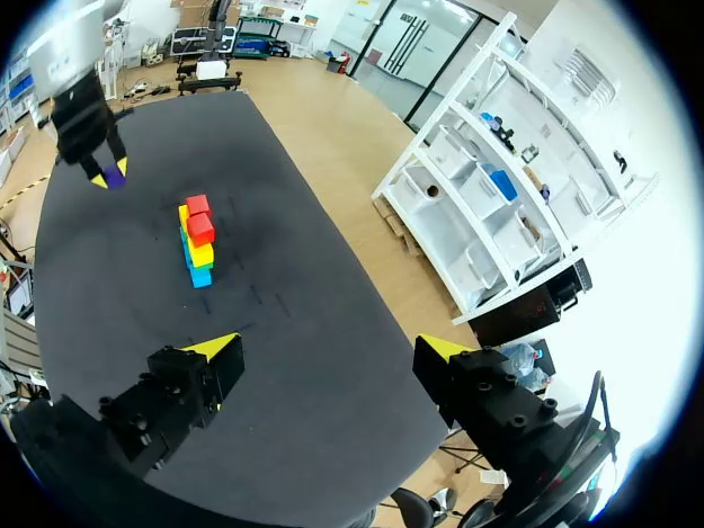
So how far away from us is the spot at pixel <283, 400> in this picture? (in mm) Answer: 304 millimetres.
Please tell me the depth of the spot at pixel <310, 88> as seen from the camera. (in mm) Answer: 2257 millimetres.
please estimate depth for the spot at pixel <309, 367>
(in mm) Answer: 346 millimetres.
what depth is the spot at pixel <389, 421> at
(in mm) Answer: 354 millimetres.
i need the depth for the spot at pixel <332, 153>
(in mm) Answer: 1808 millimetres.
Distance of the spot at pixel <332, 153> relative to the spot at pixel <283, 400>? (in mm) Answer: 1872 millimetres.
Quick one: depth of the spot at pixel <390, 315>? (in mm) Answer: 459 millimetres.
Estimate the camera's range to the spot at pixel <188, 131>. (in mm) Answer: 440 millimetres.
